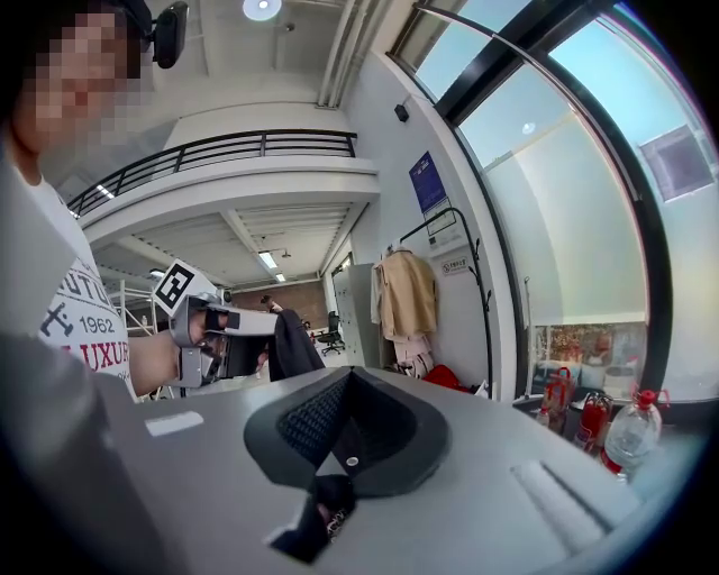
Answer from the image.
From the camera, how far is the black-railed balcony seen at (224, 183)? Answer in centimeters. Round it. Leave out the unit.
146
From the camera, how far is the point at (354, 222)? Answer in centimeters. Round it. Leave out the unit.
294
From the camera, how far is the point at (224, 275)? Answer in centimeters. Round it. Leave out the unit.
493
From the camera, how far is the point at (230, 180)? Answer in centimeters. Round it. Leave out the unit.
149
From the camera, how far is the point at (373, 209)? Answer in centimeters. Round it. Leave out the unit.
227
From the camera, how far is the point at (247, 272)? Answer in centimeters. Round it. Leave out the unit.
517
